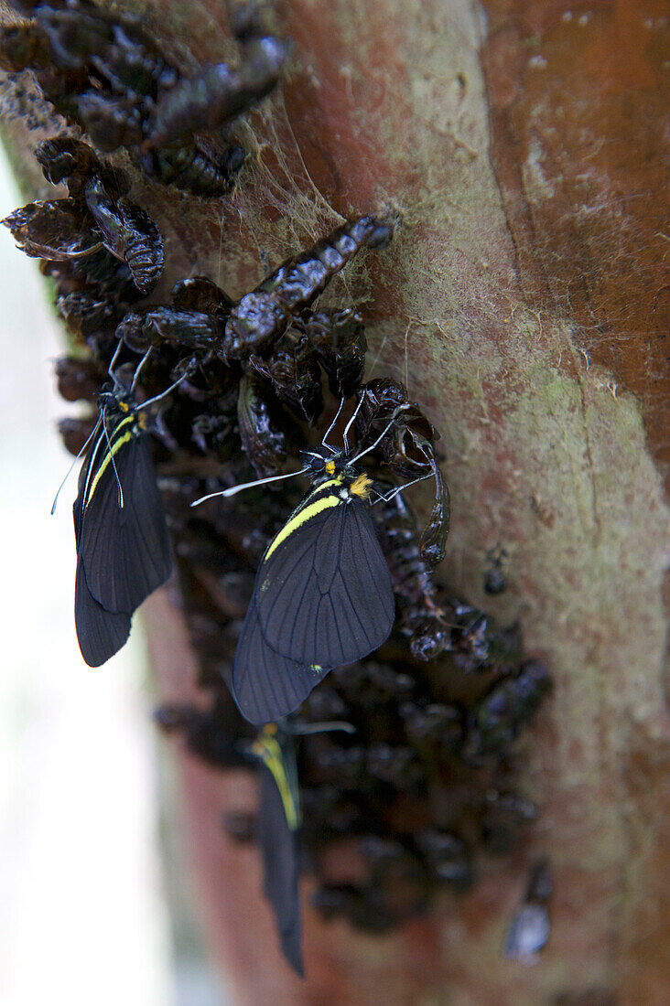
Any idea how far the dark chrysalis shell @ (297, 287) is from the black butterfly @ (314, 590)?
A: 3.3 centimetres
B: 1.7 centimetres

A

Tell me the actual length of the black butterfly @ (314, 590).
A: 0.9 centimetres
B: 1.8 centimetres
C: 3.7 centimetres

C

How long is the dark chrysalis shell @ (297, 287) in reality?

2.0 centimetres

